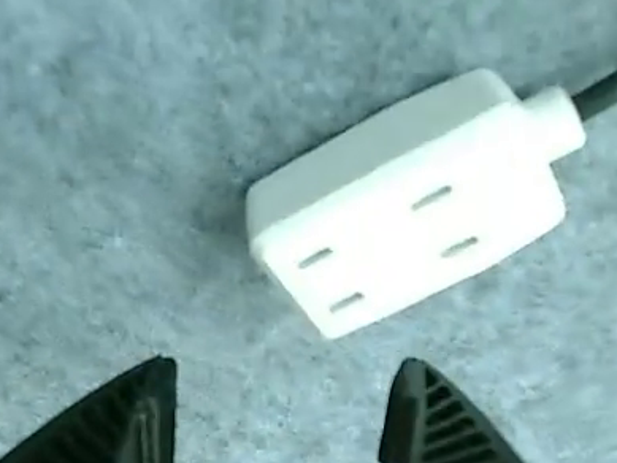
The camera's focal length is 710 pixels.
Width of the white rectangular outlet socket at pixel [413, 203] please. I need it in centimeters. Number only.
3.5
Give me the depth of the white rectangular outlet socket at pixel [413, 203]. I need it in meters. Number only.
0.124
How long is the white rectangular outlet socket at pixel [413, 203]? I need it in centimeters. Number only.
5.9
